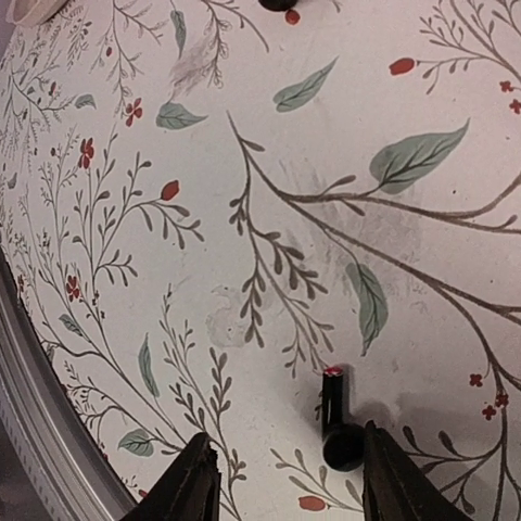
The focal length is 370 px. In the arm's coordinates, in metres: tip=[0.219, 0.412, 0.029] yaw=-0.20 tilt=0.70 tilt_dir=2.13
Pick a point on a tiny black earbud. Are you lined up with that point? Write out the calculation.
Tiny black earbud: at (342, 450)
Where the gripper would land if lowered vertically: (318, 424)
Offset right in the image ≈ 0.012 m
Offset up in the image ≈ -0.004 m
Image right, in the arm's axes = (cos(yaw), sin(yaw)) = (cos(-0.20), sin(-0.20)) = (0.980, -0.199)
Image up, in the arm's axes = (-sin(yaw), cos(yaw)) = (0.199, 0.980)
Move = offset right × image right + offset up × image up = 0.012 × (0.980, -0.199) + (-0.004) × (0.199, 0.980) = (0.011, -0.006) m
New position = tip + move = (0.219, 0.412) + (0.011, -0.006) = (0.230, 0.406) m
Length of the move = √(0.011² + (-0.006)²) = 0.013 m
Lined up (within 0.02 m)? 0.013 < 0.02, so yes
